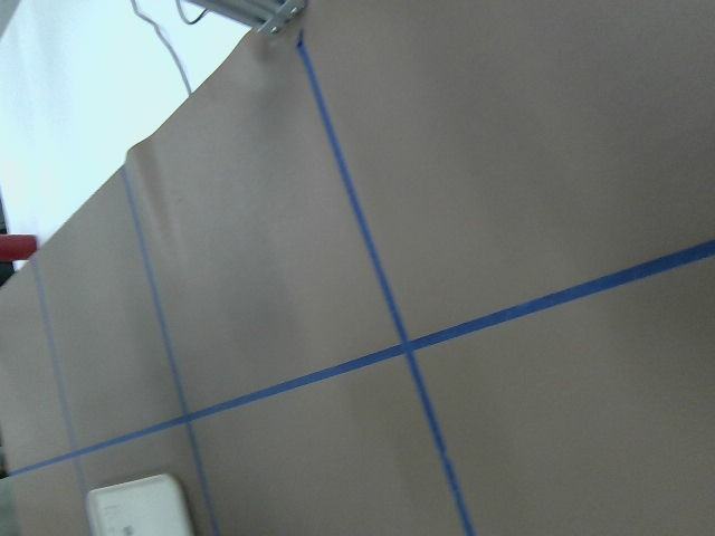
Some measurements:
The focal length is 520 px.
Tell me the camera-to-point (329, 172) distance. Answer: 542 millimetres
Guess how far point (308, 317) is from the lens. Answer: 570 millimetres
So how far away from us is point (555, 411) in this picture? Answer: 409 millimetres
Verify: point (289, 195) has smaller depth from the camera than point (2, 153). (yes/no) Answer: yes
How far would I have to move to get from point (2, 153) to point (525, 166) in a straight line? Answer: 1484 millimetres
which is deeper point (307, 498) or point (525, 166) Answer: point (307, 498)
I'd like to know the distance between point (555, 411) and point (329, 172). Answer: 314 millimetres
